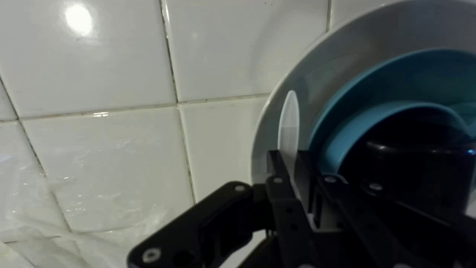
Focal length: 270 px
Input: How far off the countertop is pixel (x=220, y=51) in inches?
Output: 0.0
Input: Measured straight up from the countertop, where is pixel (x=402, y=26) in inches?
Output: 0.8
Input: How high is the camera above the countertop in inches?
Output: 7.8
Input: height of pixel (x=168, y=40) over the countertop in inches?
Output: 0.0
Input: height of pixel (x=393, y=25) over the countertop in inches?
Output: 0.9
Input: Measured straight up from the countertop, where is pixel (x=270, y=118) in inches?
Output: 1.2
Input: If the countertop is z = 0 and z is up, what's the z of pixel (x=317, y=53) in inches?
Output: 1.2
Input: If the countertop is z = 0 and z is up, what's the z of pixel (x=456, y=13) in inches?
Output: 0.8
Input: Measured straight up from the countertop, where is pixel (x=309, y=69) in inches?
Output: 1.0
